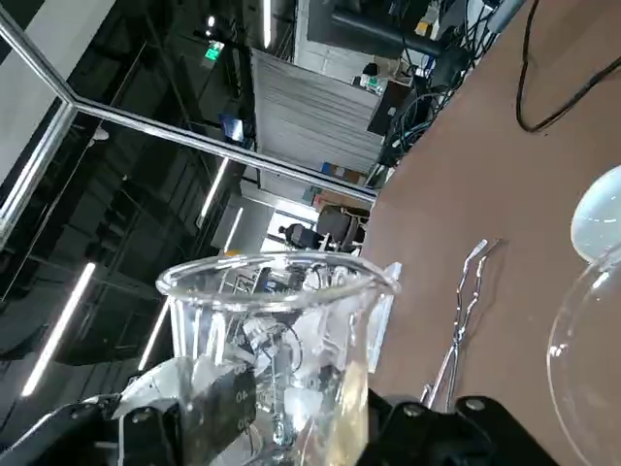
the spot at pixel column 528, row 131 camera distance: 0.422 m.
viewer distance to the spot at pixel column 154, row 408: 0.110 m.
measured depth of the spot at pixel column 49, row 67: 1.124 m.
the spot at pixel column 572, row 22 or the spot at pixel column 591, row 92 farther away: The spot at pixel column 572, row 22.
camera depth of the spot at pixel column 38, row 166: 1.252 m.
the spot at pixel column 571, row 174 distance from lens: 0.325 m.
